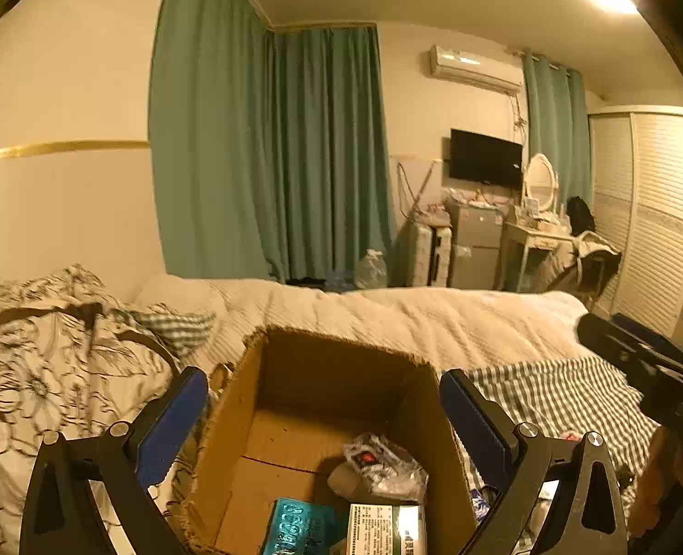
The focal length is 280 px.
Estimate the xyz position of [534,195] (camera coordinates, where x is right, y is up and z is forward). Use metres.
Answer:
(1.770, 0.761, 2.054)

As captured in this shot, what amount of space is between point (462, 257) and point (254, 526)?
209.2 cm

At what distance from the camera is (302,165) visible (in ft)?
7.352

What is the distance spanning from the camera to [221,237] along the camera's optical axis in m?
1.334

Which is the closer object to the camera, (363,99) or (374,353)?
(374,353)

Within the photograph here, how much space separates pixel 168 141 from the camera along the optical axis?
0.784 m

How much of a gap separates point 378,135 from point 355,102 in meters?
0.353

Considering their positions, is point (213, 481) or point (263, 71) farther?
point (263, 71)

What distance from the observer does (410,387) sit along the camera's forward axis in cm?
34.7

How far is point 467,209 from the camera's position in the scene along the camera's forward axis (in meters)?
1.898

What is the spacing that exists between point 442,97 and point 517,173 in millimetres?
927

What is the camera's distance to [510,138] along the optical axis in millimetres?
1982

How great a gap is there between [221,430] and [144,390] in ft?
0.380

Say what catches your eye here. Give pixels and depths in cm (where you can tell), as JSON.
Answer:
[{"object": "flowered duvet", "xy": [36, 365]}, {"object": "cream blanket", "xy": [403, 315], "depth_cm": 63.2}, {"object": "clear plastic-wrapped packet", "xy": [384, 464]}, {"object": "open cardboard box", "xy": [334, 374], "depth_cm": 34.4}, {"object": "teal blister pack", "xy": [297, 532]}]

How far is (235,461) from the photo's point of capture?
259mm

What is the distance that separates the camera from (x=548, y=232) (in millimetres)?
1907

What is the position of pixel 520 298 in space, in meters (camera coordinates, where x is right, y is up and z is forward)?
(0.497, -0.053, 0.666)
